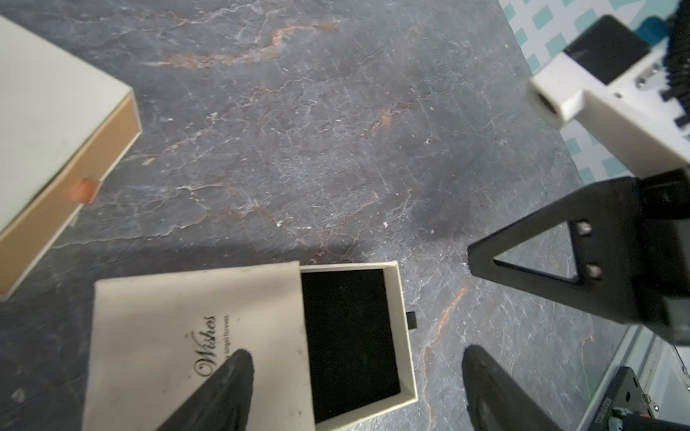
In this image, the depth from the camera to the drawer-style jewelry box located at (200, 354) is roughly 112 mm.
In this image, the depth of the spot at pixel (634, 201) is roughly 127 mm.
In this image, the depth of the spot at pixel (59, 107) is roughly 115 mm.
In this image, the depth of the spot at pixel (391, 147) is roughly 254 mm.
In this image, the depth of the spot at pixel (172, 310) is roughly 112 mm.
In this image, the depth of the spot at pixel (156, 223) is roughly 149 mm.
